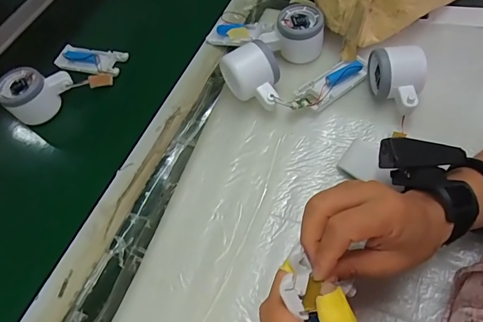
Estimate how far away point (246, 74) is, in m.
0.414
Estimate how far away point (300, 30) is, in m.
0.458
